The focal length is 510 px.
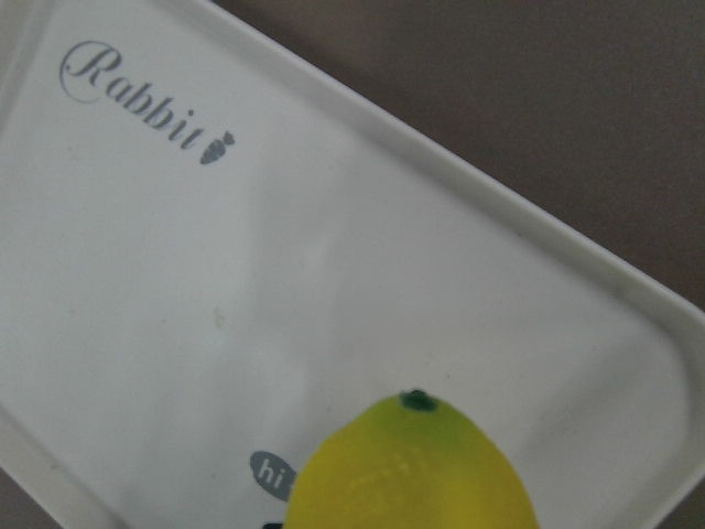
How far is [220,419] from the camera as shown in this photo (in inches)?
8.22

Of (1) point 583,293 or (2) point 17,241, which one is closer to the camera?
(1) point 583,293

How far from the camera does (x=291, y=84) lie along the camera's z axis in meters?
0.18

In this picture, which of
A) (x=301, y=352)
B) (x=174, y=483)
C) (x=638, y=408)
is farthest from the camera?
(x=174, y=483)

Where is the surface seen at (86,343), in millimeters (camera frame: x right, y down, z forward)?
(-118, 36, 225)

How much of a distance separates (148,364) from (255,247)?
0.07 metres

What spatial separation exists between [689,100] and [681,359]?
3.10 inches

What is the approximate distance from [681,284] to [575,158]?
51 millimetres

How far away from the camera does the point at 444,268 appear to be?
17.6 cm

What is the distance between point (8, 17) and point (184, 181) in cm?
10.5

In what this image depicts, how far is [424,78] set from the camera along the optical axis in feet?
0.57

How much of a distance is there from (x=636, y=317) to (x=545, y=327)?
0.089 feet

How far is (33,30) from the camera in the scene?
215mm

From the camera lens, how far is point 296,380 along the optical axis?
0.646 feet

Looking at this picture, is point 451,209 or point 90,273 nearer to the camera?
point 451,209

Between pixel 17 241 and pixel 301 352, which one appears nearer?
pixel 301 352

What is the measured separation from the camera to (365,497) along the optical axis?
0.12 m

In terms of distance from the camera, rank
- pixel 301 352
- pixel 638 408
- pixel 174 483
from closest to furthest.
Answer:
pixel 638 408 < pixel 301 352 < pixel 174 483

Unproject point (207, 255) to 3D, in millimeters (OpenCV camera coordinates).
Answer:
(-58, -3, 203)

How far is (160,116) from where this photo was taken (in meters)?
0.20

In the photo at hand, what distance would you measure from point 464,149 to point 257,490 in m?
0.16

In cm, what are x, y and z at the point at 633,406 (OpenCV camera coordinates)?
(8.9, 4.6, 16.2)

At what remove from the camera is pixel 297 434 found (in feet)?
0.65
